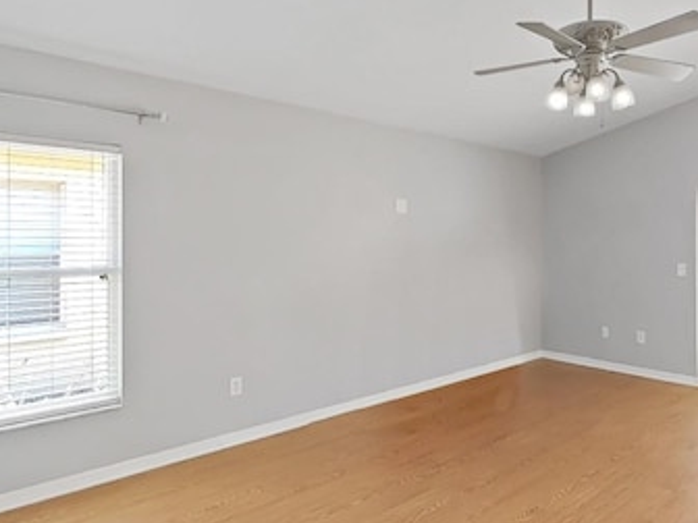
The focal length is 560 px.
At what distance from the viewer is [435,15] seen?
3263 millimetres

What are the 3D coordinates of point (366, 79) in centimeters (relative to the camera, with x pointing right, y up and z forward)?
(16, 133, 411)

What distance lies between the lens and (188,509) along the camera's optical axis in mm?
3378

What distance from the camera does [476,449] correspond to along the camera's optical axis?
12.9ft

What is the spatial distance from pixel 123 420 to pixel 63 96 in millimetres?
1962

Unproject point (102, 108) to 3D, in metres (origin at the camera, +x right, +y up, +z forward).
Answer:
(-1.41, 0.92, 3.72)

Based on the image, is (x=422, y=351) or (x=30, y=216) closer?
(x=30, y=216)

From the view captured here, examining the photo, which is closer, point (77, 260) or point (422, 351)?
point (77, 260)

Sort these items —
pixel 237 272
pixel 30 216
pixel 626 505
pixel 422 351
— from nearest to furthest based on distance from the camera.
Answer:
pixel 626 505, pixel 30 216, pixel 237 272, pixel 422 351

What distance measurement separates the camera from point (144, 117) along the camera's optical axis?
12.6 feet

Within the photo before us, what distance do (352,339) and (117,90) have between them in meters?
2.52

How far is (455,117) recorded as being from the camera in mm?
5012

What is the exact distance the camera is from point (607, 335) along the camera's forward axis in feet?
19.1

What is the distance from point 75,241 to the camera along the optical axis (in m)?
3.70

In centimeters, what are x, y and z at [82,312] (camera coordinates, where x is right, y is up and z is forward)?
(-150, -29, 373)

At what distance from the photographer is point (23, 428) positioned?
11.7 feet

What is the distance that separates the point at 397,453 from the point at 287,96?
2713mm

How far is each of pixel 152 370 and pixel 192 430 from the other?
52cm

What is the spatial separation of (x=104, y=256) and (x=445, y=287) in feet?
10.1

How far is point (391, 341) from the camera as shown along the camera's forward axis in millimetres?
5241

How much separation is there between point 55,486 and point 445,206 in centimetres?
372

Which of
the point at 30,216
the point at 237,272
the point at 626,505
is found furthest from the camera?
the point at 237,272

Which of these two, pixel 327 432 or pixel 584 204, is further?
pixel 584 204
